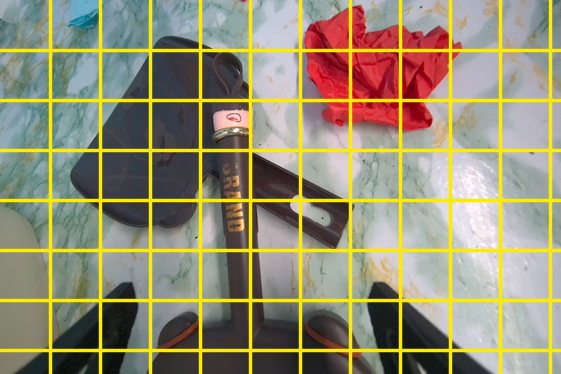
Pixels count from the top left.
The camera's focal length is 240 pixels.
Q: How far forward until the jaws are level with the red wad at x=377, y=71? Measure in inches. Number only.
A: 4.4
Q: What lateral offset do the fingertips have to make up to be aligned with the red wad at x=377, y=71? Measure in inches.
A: 3.5 to the right
